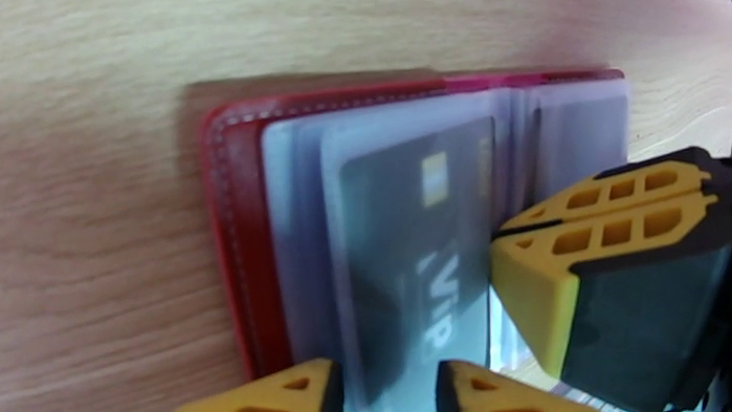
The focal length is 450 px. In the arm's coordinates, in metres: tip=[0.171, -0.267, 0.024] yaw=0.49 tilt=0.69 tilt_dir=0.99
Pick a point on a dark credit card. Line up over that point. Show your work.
Dark credit card: at (411, 253)
Going straight down, the gripper lands at: (370, 360)
Error right in the image ~ 0.012 m
Error up in the image ~ 0.024 m
Image right, in the arm's axes = (cos(yaw), sin(yaw)) = (cos(0.49), sin(0.49)) = (0.882, 0.471)
Image up, in the arm's axes = (-sin(yaw), cos(yaw)) = (-0.471, 0.882)
Move = error right * image right + error up * image up = 0.012 * (0.882, 0.471) + 0.024 * (-0.471, 0.882) = (-0.001, 0.027) m
Goal = tip + move = (0.171, -0.267) + (-0.001, 0.027) = (0.170, -0.240) m
Distance to move = sqrt((-0.001)**2 + 0.027**2) = 0.027 m
Lined up before moving (within 0.02 m)? 0.027 >= 0.02, so no
